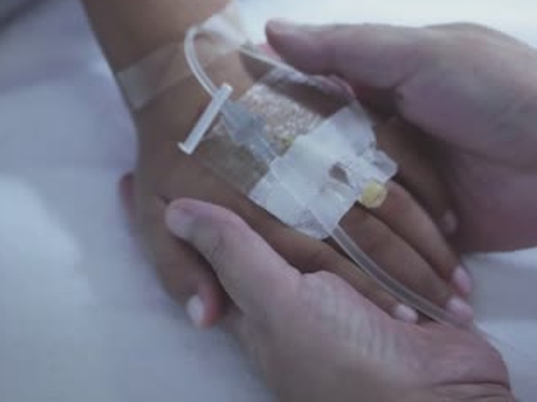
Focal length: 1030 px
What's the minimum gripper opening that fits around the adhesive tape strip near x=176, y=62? 16 millimetres
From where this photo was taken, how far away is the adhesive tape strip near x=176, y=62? 418 millimetres
